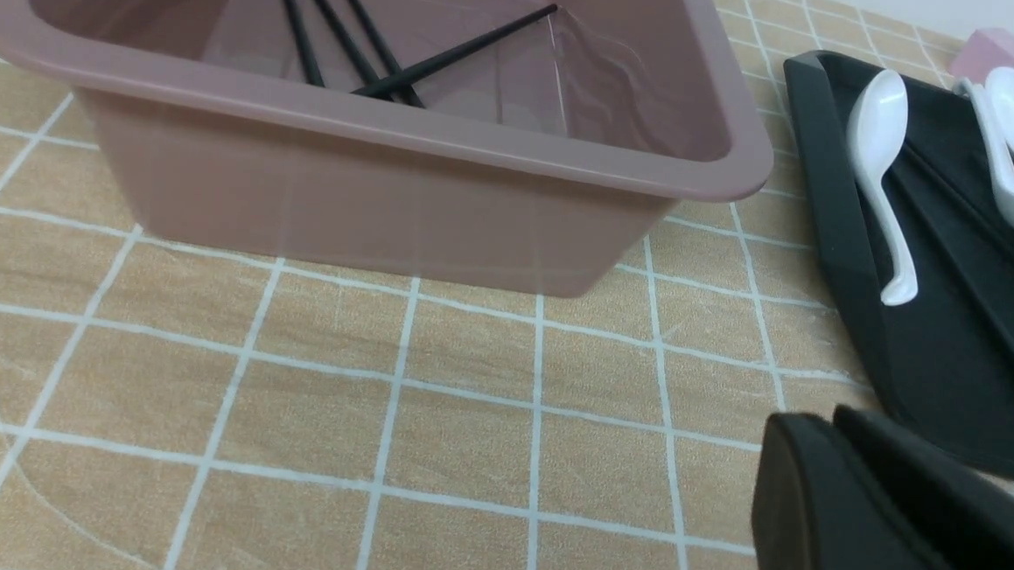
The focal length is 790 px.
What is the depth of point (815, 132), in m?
0.390
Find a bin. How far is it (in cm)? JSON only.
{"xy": [394, 134], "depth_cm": 20.3}
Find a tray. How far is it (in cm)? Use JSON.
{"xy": [831, 212], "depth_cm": 34.3}
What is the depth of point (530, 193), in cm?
23.9
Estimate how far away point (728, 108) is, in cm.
26.2
